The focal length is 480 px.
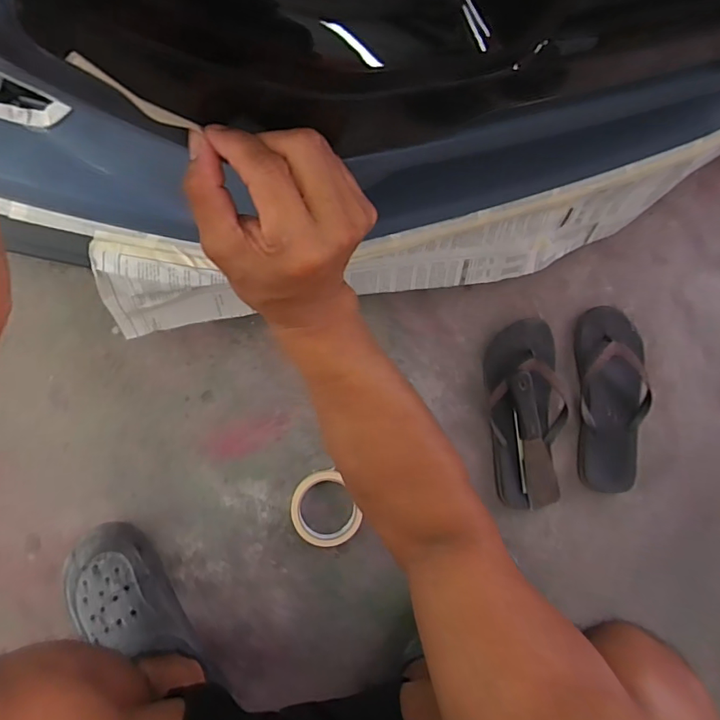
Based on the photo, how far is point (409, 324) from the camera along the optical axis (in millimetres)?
711

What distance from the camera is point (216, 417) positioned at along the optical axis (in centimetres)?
66.5

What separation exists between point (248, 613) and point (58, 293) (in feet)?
1.641

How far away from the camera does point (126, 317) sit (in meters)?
0.554

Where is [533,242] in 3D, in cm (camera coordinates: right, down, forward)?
(22.6, -15.3, 62.8)

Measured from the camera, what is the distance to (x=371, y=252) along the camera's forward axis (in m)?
0.504

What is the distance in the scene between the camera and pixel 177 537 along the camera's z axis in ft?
2.129

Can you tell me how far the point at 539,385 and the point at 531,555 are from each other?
25.0 cm

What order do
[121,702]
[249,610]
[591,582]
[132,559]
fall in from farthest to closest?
[591,582] > [249,610] > [132,559] > [121,702]

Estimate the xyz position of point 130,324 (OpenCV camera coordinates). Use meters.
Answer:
(-0.269, -0.042, 0.566)

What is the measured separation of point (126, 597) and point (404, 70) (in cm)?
62.2

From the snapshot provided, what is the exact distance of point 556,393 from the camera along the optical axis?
0.699 m

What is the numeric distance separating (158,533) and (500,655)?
51.3cm

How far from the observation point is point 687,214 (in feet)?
2.521

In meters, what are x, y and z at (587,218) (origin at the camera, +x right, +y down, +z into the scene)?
(0.300, -0.186, 0.638)

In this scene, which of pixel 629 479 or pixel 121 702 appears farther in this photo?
pixel 629 479

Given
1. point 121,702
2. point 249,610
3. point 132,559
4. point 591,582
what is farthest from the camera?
point 591,582

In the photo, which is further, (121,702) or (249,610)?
(249,610)

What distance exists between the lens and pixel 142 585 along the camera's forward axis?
0.587 metres

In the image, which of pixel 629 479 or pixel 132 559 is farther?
pixel 629 479

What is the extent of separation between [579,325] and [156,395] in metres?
0.626

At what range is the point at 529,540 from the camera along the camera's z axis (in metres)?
0.700

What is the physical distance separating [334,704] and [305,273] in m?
0.467
